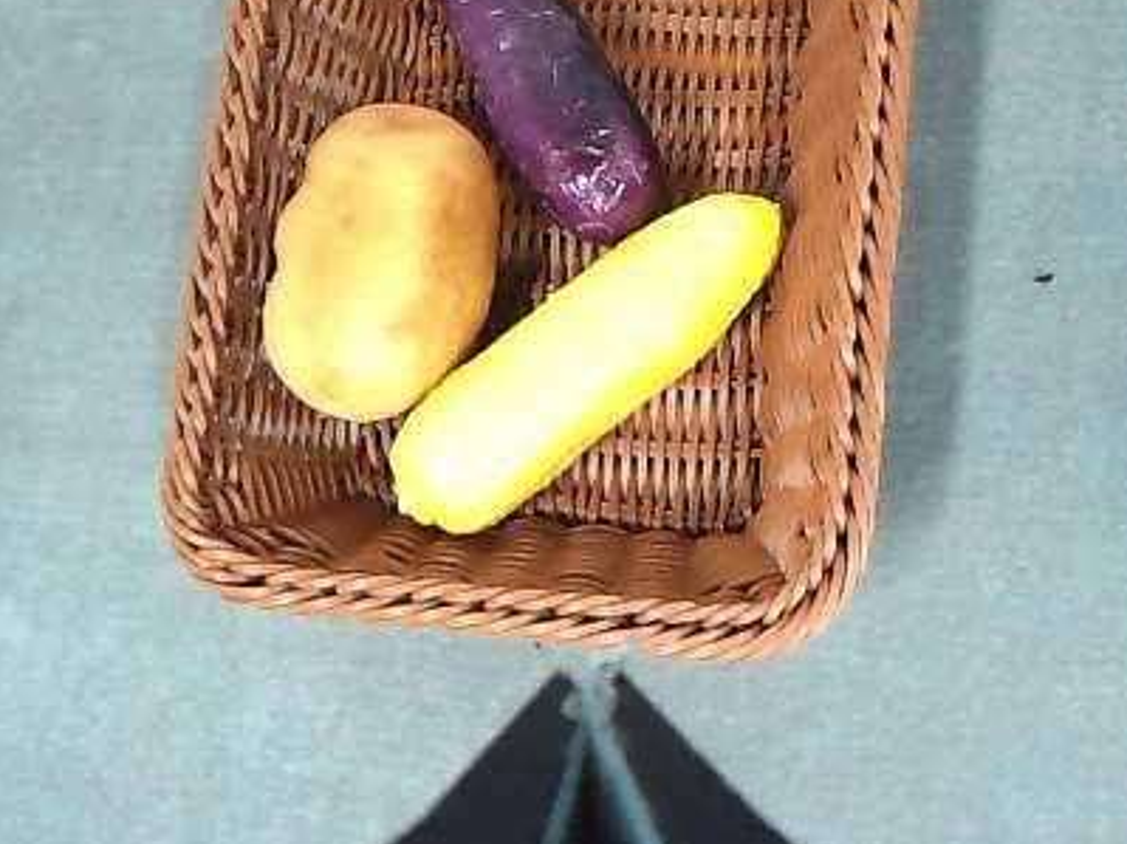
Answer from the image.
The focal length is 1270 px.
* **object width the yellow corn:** 3.7 cm
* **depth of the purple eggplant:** 35.4 cm
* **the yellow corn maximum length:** 13.4 cm
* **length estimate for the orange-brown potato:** 8.9 cm
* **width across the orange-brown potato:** 5.9 cm
